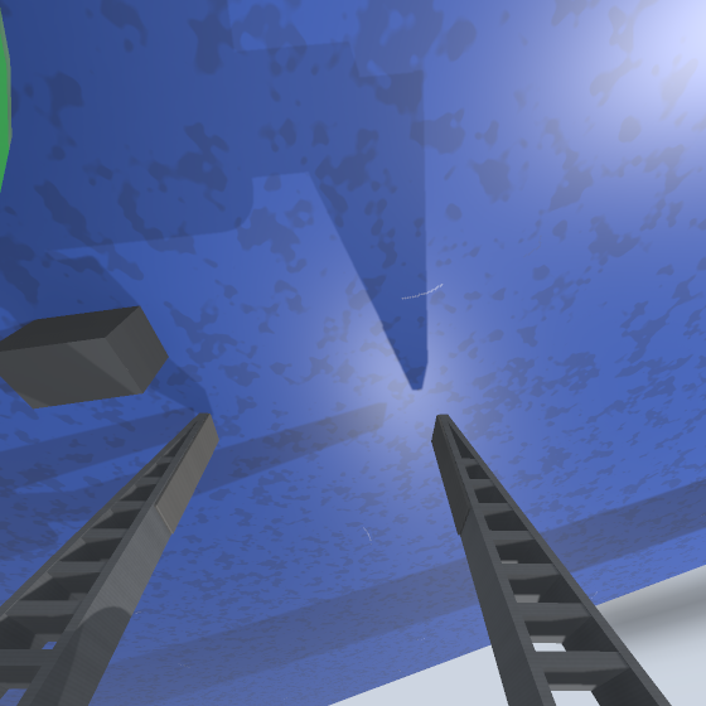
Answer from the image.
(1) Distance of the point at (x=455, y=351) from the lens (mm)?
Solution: about 110 millimeters
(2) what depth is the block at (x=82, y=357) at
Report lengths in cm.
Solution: about 7.6 centimeters
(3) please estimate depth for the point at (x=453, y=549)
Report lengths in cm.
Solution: about 21.0 centimeters
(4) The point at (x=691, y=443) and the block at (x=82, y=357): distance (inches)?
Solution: about 10.7 inches
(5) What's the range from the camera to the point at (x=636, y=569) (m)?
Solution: about 0.276 meters
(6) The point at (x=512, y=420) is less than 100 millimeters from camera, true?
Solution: no
